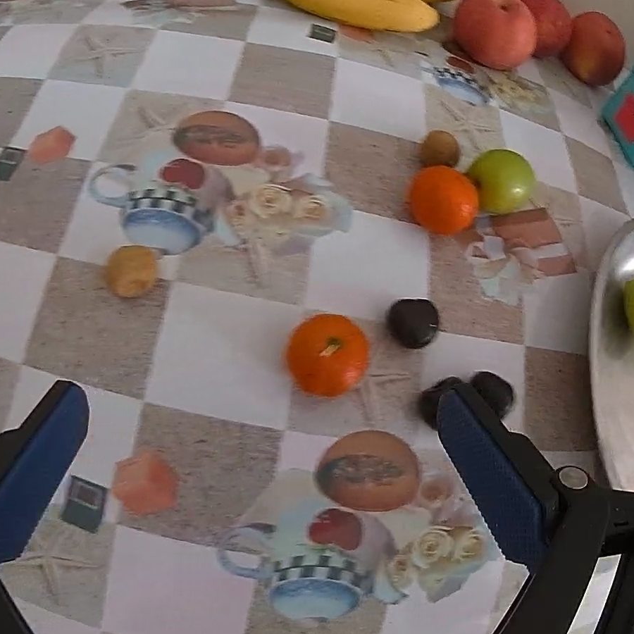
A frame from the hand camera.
Regardless of apparent size in the photo, which is smaller, the orange @ column 328, row 353 or the kiwi?
the kiwi
For the orange @ column 328, row 353 to end up at the kiwi, does it shift right or left?
left
